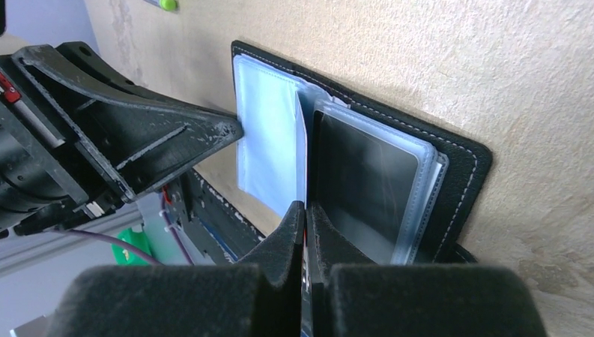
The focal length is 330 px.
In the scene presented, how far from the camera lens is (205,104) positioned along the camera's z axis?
27.3 cm

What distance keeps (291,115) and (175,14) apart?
160 mm

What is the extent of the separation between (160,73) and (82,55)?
5.35 inches

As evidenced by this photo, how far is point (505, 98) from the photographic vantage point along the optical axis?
0.307ft

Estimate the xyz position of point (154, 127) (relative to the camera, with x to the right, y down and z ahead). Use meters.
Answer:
(-0.088, -0.025, 0.205)

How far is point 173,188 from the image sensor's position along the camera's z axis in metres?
0.405

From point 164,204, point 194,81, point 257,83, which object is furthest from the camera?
point 164,204

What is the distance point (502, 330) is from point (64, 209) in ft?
1.361

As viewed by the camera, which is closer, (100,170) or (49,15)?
(100,170)

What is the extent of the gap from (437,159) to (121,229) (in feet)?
2.660

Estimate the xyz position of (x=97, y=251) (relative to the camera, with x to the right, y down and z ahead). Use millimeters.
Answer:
(-448, 186, 737)

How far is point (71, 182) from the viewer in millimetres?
189

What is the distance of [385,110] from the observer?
0.126 meters

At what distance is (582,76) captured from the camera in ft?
0.257

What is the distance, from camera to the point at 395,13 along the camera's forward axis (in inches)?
4.44

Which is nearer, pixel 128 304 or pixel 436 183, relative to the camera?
pixel 128 304

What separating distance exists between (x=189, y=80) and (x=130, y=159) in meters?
0.107

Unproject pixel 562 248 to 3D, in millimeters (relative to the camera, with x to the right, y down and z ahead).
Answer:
(80, 24, 94)

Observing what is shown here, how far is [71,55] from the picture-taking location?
0.659 ft

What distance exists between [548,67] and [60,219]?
42.9 cm

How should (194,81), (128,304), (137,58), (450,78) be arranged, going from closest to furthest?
(128,304), (450,78), (194,81), (137,58)

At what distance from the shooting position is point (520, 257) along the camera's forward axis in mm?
105

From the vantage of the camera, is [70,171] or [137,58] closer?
[70,171]
